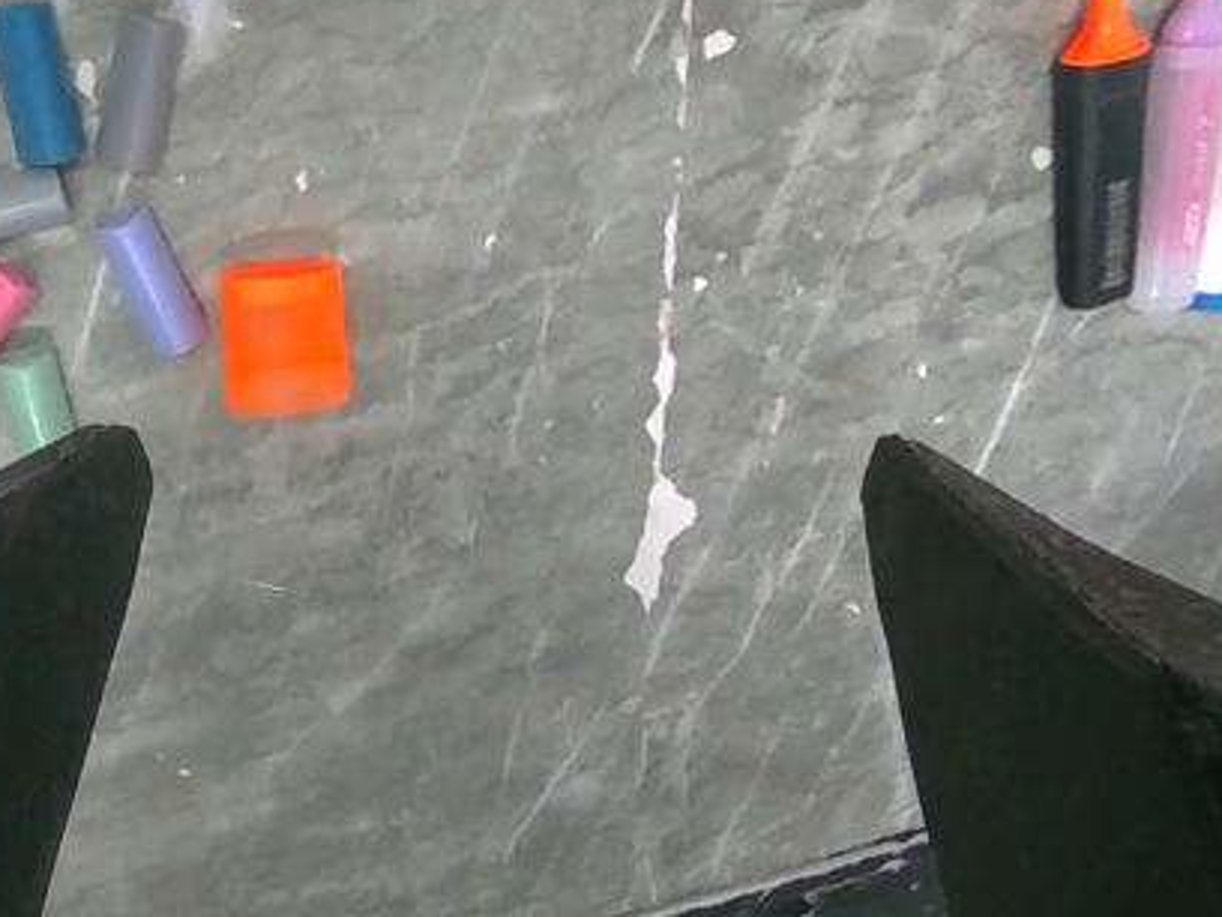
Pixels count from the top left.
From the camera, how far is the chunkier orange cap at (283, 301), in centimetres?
Its depth is about 27.3 centimetres.
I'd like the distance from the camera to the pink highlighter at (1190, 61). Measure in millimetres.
Estimated at 359 millimetres.
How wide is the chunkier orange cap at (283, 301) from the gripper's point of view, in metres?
Something like 0.026 metres.
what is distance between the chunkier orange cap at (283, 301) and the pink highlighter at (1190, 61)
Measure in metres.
0.259 metres
